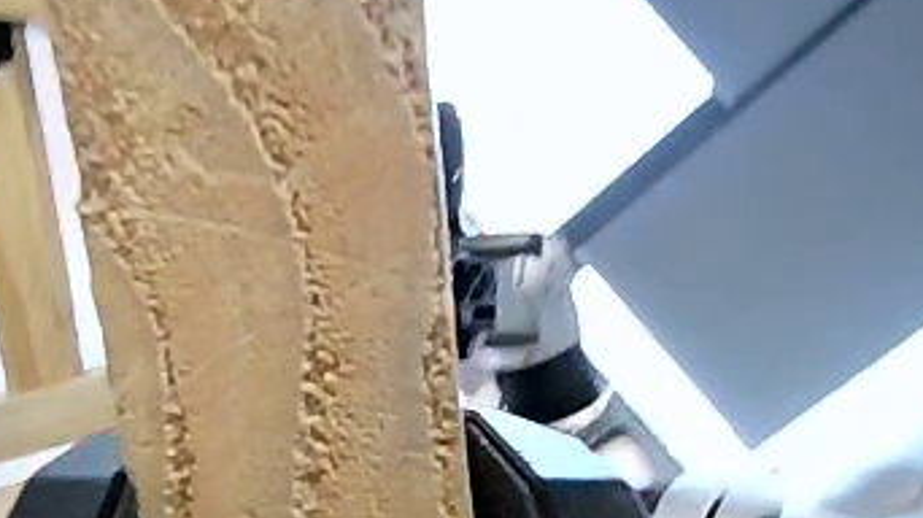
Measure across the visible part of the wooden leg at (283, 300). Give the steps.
Physical span: about 2.9 cm
Opposite edges: (103, 315), (444, 287)
Apparent span = sqrt((444 - 103)^2 + (315 - 287)^2) = 342 px
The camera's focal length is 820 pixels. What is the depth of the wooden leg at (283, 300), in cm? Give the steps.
Distance = focal length * physical span / apparent span = 820 * 2.9 / 342 = 7.0 cm
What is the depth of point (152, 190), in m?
0.07
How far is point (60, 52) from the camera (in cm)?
6.6
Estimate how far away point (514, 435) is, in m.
0.08
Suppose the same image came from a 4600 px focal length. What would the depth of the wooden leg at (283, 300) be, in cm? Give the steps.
Distance = focal length * physical span / apparent span = 4600 * 2.9 / 342 = 39.0 cm
